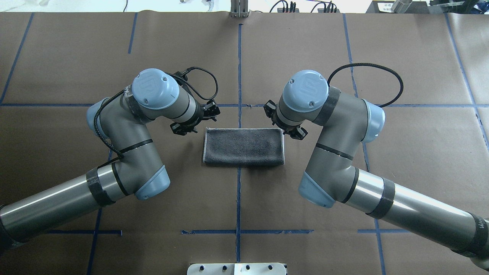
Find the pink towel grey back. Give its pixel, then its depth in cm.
(230, 146), 83.6 cm
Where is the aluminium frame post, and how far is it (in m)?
(239, 8), 0.992 m
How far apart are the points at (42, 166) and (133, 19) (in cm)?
61.0
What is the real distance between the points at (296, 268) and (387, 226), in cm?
28.9
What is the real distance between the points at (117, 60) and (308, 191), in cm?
82.0
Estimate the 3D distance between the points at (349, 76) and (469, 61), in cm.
45.8
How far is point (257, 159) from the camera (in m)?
0.818
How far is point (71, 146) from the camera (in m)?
0.836
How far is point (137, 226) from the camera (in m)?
0.760
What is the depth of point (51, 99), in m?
0.897
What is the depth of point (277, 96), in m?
0.907
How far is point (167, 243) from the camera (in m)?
0.741
